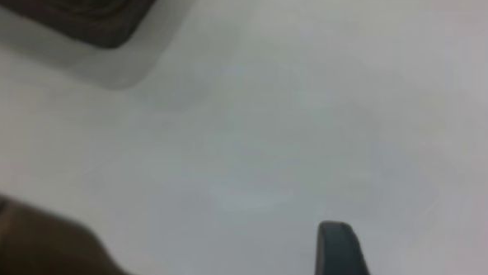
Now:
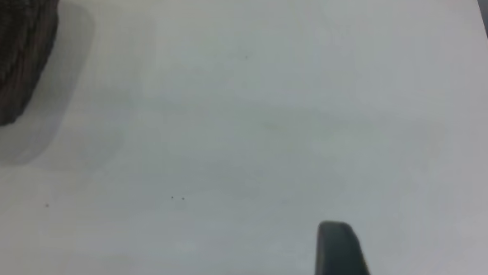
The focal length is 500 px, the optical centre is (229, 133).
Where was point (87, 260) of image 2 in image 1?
[158, 195]
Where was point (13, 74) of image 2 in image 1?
[131, 1]
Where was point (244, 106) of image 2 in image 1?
[342, 82]
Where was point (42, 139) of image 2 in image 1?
[140, 70]
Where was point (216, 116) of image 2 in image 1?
[311, 86]
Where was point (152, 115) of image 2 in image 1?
[247, 71]
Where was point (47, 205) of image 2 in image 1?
[132, 133]
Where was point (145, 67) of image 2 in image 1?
[251, 21]
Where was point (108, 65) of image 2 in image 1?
[216, 12]
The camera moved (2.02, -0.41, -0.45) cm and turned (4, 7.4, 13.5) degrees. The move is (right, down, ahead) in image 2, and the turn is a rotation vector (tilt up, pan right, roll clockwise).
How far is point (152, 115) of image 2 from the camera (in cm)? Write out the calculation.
In image 1: (247, 71)
Lens distortion: small
Without the rotation = (247, 71) rotated by (-4, -7.4, -13.5) degrees = (172, 111)
Disparity in x = 172 - 152 = 20 px
Pixels from centre = 172 - 229 = -57 px
Depth = (focal length * move right - pixels from centre * move ahead) / disparity = (500 * 2.02 - (-57) * (-0.45)) / 20 = (1010 - 25.65) / 20 = 984.35 / 20 = 49.2 cm
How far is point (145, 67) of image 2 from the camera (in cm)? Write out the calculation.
In image 1: (251, 21)
Lens distortion: small
Without the rotation = (251, 21) rotated by (-4, -7.4, -13.5) degrees = (164, 62)
Disparity in x = 164 - 145 = 19 px
Pixels from centre = 164 - 229 = -65 px
Depth = (focal length * move right - pixels from centre * move ahead) / disparity = (500 * 2.02 - (-65) * (-0.45)) / 19 = (1010 - 29.25) / 19 = 980.75 / 19 = 51.6 cm
